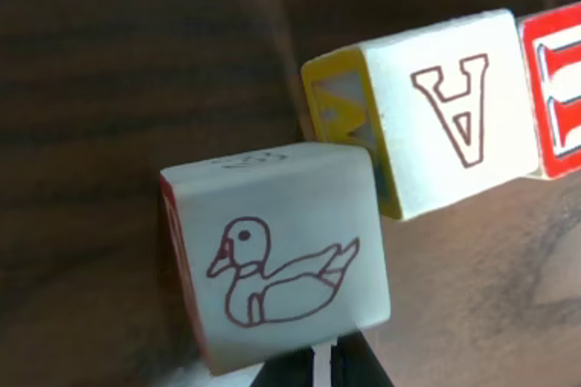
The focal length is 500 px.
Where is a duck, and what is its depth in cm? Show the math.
Location: (276, 294)
Endpoints: (211, 264), (338, 289)
Size in the image = sqrt((338 - 211)^2 + (289 - 264)^2) = 129 px
True size ≈ 2.0 cm
Distance from the camera = focal length * true size / size in the image = 500 * 2.0 / 129 = 7.8 cm
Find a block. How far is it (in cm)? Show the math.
Location: (418, 93)
Endpoints: (404, 32), (446, 205)
Size in the image = sqrt((446 - 404)^2 + (205 - 32)^2) = 178 px
True size ≈ 2.9 cm
Distance from the camera = focal length * true size / size in the image = 500 * 2.9 / 178 = 8.1 cm
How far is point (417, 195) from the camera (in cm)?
8.1
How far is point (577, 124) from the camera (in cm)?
9.2
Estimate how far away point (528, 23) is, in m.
0.085
